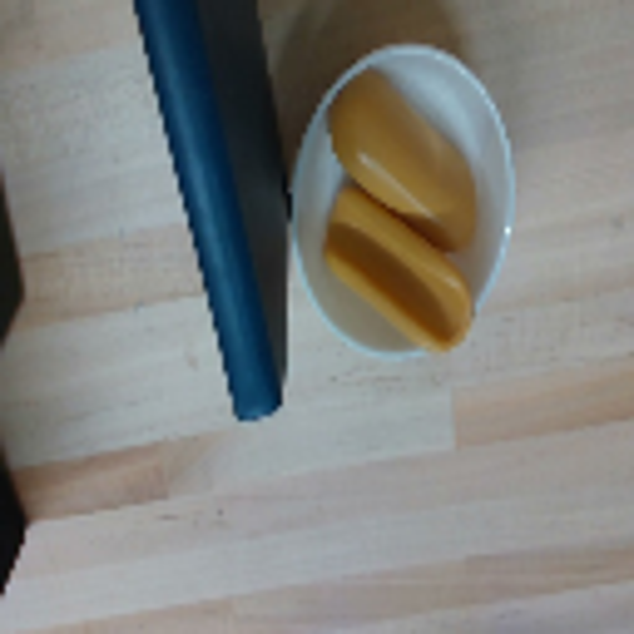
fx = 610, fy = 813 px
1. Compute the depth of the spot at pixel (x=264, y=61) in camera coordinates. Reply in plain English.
That's 31.8 centimeters.
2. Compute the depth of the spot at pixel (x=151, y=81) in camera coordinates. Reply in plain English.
That's 34.2 centimeters.
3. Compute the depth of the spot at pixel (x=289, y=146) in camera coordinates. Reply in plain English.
That's 34.2 centimeters.
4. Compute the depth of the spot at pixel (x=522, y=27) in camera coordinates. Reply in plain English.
That's 31.9 centimeters.
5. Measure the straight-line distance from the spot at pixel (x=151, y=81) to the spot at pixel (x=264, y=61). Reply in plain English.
Looks like 7.0 centimeters.
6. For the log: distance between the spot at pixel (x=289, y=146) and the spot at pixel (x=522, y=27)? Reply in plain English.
About 13.0 centimeters.
